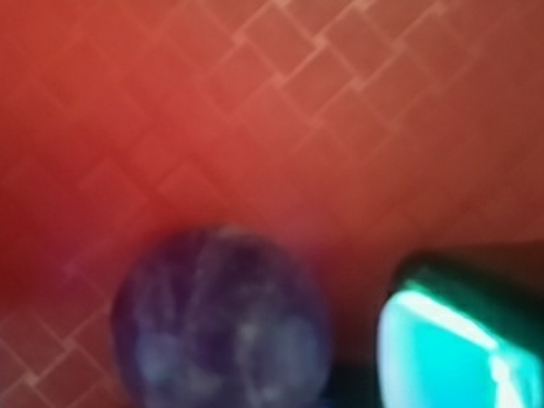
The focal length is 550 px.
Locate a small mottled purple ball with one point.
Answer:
(219, 336)

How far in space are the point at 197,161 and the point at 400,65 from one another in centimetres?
3.2

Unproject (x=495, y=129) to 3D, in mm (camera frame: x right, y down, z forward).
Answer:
(33, -11, 83)

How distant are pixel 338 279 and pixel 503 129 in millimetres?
33

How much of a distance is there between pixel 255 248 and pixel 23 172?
35mm

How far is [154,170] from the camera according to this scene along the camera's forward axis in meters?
0.076

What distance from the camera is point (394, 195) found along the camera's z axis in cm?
8.2

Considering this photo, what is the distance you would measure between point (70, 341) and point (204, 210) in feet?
0.089

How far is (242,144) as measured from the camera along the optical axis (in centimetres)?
7.7

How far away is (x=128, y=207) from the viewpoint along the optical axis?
0.076 m

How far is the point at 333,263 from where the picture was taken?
0.269ft

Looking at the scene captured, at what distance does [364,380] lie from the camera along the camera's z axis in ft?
0.271

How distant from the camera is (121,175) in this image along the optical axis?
7.5cm

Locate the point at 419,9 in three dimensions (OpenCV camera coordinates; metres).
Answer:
(0.021, -0.028, 0.079)

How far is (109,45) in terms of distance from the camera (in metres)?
0.072

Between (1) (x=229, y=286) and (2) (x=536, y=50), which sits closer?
(1) (x=229, y=286)
